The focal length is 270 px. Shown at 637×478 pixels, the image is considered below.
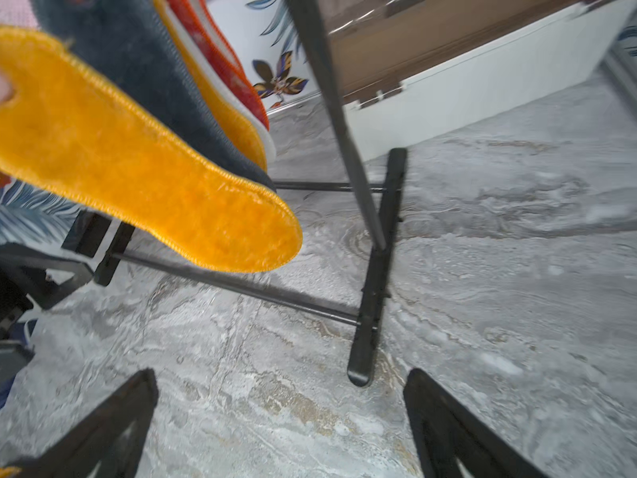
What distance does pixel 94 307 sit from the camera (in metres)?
0.520

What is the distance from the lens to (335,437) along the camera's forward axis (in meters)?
0.323

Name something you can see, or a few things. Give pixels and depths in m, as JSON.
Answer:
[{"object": "orange insole", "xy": [118, 157], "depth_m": 0.114}]

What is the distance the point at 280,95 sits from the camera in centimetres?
59.5

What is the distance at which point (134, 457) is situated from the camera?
7.6 cm

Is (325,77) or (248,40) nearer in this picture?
(325,77)

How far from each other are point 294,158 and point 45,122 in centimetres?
43.7

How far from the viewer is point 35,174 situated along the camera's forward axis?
0.099 metres

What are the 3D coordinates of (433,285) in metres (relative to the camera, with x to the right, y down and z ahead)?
(0.140, 0.054, 0.361)

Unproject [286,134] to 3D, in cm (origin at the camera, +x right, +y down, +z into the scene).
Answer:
(-7.1, -20.3, 54.9)

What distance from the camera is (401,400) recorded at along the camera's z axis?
322 millimetres

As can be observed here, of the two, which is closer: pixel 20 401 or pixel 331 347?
pixel 331 347

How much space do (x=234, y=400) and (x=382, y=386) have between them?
203 mm

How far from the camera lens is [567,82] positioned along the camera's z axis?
39.7 cm

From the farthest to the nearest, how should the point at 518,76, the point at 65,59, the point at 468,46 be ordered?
the point at 518,76 → the point at 468,46 → the point at 65,59

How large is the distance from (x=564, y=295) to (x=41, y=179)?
1.457ft

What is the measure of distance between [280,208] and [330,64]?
82 mm

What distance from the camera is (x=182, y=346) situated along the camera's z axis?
1.392ft
